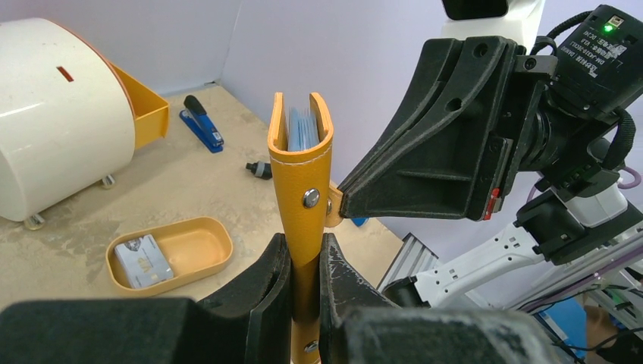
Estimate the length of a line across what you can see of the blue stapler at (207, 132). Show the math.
Real size ~ 14.9 cm
Opposite edges: (184, 102), (220, 150)
Size in the image = sqrt((220 - 184)**2 + (150 - 102)**2) = 60 px
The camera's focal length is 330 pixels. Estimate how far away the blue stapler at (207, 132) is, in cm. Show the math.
Distance = focal length * real size / size in the image = 330 * 14.9 / 60 = 82.0 cm
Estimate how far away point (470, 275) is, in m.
0.512
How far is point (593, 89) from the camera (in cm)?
20.6
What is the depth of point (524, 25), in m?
0.181
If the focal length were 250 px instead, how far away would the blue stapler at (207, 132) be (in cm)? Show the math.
Distance = focal length * real size / size in the image = 250 * 14.9 / 60 = 62.1 cm
